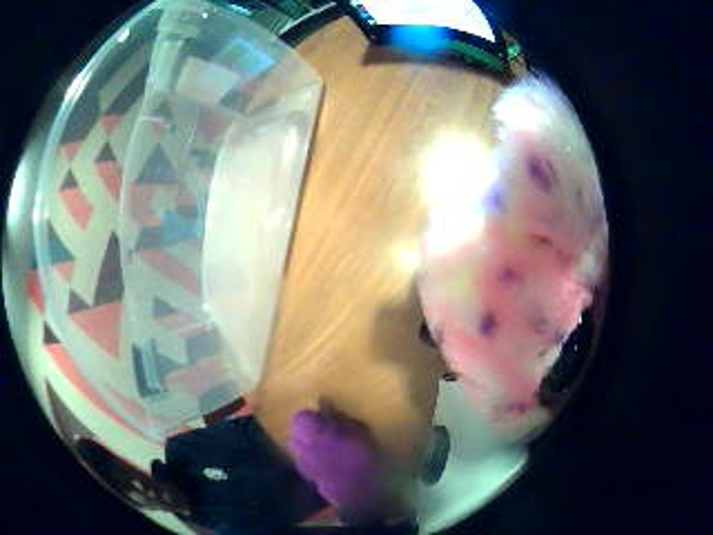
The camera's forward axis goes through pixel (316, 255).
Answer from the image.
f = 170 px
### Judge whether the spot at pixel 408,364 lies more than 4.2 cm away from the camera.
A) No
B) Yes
B

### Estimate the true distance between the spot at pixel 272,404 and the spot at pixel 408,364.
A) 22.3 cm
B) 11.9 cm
A

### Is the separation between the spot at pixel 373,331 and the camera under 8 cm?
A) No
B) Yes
A

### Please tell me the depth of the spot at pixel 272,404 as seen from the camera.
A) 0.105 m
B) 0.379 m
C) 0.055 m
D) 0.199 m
D

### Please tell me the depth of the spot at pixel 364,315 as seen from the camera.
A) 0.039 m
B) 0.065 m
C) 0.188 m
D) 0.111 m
D

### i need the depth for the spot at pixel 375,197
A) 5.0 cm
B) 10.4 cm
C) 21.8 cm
B

